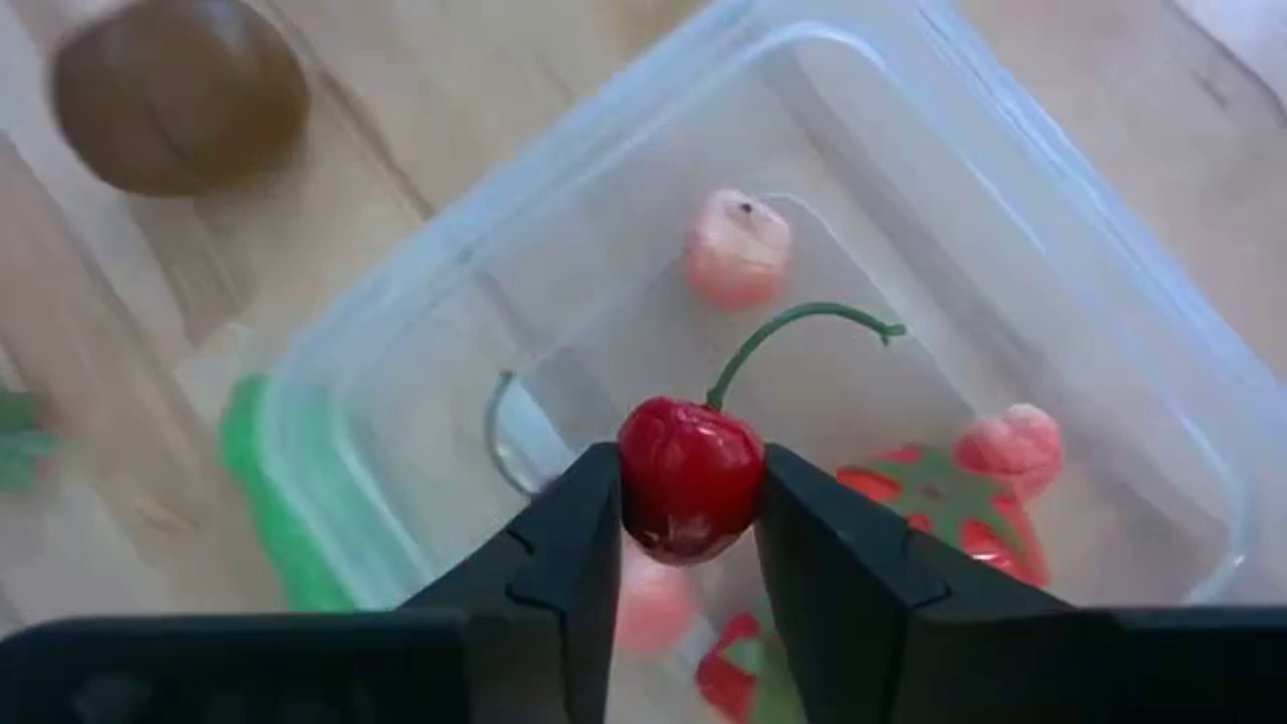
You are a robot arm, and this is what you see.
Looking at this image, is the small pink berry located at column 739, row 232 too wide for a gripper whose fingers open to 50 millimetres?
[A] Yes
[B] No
B
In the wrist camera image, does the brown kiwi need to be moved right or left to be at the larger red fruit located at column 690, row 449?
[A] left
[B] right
B
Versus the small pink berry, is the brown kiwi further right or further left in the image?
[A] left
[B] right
A
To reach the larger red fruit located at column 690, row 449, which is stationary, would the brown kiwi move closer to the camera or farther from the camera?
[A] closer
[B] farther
A
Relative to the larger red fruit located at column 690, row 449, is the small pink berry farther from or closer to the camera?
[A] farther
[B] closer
A
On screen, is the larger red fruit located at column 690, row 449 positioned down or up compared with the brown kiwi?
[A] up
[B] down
B
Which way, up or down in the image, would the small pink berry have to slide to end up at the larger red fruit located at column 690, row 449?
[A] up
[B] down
B
